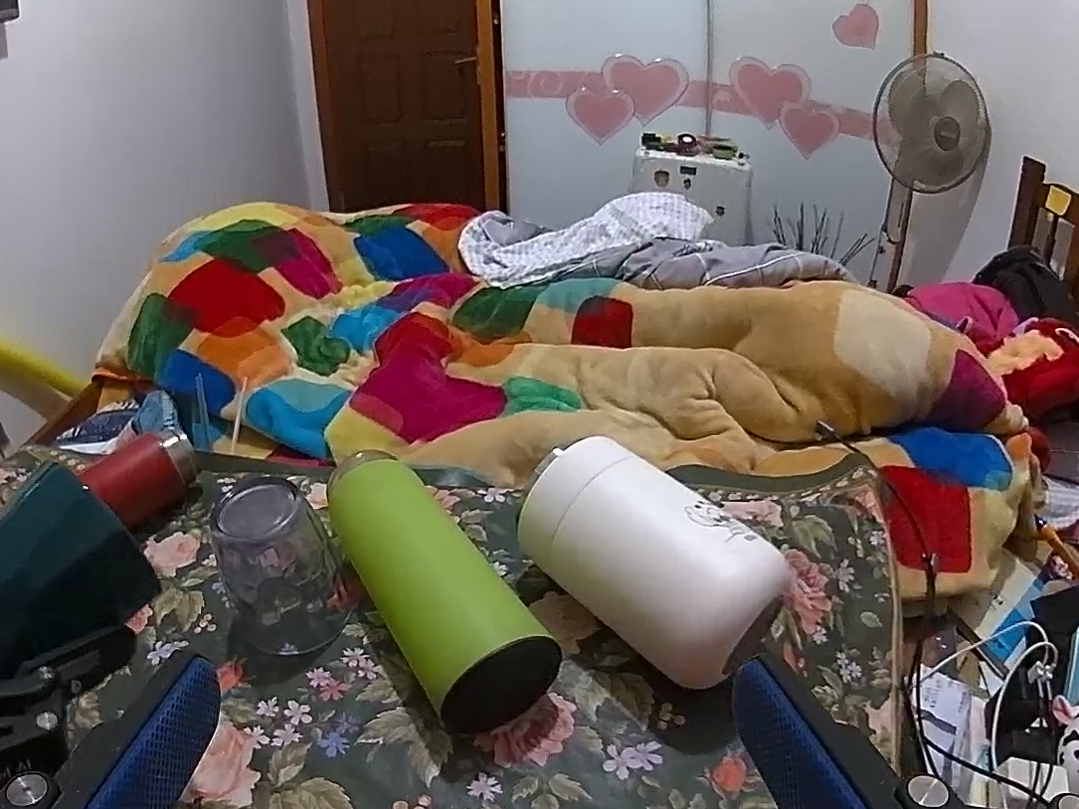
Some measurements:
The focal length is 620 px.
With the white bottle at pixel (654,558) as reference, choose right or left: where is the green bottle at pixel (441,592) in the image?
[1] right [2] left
[2]
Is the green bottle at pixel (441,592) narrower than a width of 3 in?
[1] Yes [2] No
[1]
